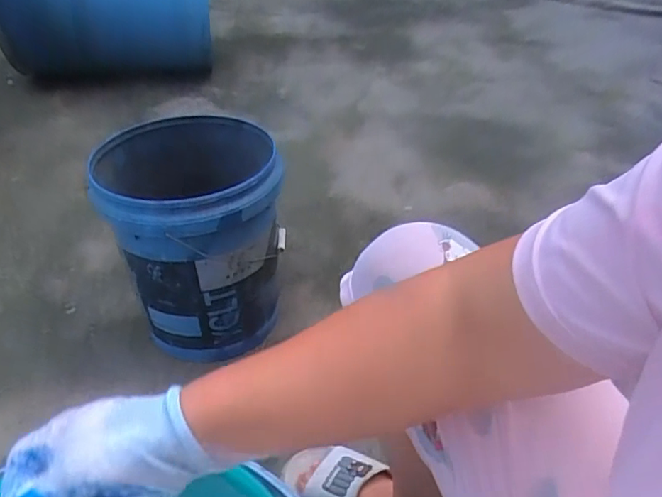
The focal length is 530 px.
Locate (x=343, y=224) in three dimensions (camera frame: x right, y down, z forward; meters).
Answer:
(0.036, -0.071, 1.573)

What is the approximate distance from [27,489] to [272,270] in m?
0.66

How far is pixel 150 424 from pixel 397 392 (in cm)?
17.3

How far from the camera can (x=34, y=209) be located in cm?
148.9

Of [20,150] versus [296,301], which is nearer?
[296,301]

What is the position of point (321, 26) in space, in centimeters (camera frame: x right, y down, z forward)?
(-5.2, -115.2, 275.1)

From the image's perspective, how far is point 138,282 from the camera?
0.94m

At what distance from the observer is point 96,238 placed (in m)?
1.30

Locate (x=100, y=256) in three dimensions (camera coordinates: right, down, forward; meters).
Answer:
(-0.548, 0.019, 1.257)

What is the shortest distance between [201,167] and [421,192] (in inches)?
32.40

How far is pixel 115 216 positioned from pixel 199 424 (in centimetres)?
51.2

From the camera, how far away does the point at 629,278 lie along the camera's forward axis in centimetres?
25.2

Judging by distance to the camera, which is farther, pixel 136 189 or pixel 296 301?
pixel 296 301

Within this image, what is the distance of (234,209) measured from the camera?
31.86 inches

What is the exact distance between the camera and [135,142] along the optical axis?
976 mm

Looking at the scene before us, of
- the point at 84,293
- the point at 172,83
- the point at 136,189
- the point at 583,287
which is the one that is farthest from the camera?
the point at 172,83

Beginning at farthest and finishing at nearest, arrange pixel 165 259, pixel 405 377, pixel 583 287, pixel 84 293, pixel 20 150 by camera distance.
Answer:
pixel 20 150 > pixel 84 293 > pixel 165 259 > pixel 405 377 > pixel 583 287

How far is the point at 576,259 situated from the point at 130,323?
1020 mm

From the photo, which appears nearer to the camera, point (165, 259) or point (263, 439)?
point (263, 439)

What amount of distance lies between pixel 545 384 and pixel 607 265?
117 millimetres

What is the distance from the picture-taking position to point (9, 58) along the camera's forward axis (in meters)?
1.88

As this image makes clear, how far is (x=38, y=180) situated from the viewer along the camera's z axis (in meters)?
1.50

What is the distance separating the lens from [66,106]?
204.9 centimetres
